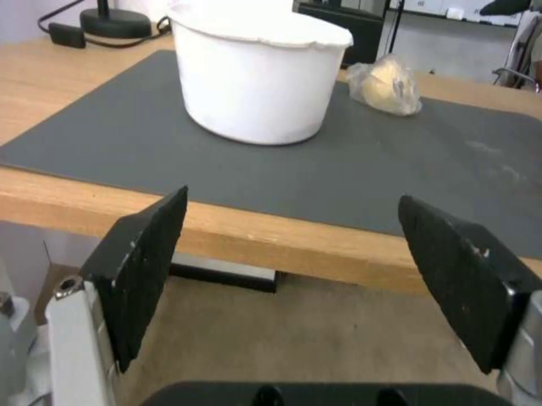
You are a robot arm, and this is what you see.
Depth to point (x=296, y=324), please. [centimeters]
I'd estimate 112.9 cm.
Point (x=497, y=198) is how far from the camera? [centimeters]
Point (x=497, y=198) sits about 31.0 cm away.
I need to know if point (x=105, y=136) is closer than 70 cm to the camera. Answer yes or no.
Yes.
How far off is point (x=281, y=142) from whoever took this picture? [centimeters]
33.0 cm or so.
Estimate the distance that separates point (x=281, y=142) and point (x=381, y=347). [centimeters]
I get 101.9 cm.
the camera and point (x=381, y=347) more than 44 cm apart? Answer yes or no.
Yes.
